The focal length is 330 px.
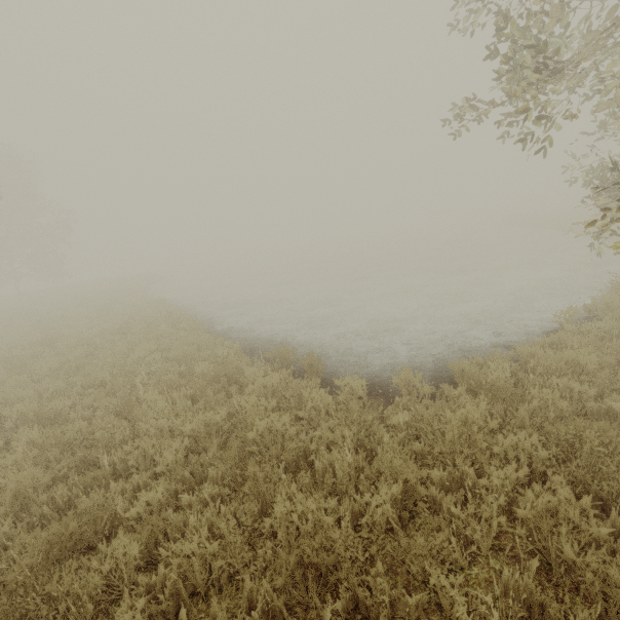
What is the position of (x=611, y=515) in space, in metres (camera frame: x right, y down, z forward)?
(2.67, 1.82, 2.97)

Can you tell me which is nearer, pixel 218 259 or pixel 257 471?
pixel 257 471

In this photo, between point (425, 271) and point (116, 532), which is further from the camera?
point (425, 271)

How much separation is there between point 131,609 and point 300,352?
619 cm

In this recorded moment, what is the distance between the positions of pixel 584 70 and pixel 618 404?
4737 millimetres

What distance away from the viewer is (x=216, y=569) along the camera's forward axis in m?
3.04

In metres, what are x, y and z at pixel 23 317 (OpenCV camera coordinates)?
(-15.91, 0.42, 18.09)

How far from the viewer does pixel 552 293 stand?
36.9 feet

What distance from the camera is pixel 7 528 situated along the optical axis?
143 inches

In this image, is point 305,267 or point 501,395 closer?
point 501,395

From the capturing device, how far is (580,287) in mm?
11228

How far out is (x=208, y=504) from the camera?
400cm

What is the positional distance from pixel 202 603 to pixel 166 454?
1738 mm

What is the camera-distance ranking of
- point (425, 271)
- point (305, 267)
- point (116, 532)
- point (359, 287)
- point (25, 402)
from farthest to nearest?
point (305, 267)
point (425, 271)
point (359, 287)
point (25, 402)
point (116, 532)

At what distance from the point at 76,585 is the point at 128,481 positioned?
1571 millimetres

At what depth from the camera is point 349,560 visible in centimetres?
288

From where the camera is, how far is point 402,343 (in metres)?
8.59

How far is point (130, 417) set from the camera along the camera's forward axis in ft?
18.6

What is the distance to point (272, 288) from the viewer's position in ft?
67.2

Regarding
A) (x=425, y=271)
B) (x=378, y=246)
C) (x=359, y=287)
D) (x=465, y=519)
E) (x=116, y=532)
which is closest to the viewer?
(x=465, y=519)

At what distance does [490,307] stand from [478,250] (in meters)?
17.6

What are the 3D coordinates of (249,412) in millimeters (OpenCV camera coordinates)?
(-879, 1495, 4838)
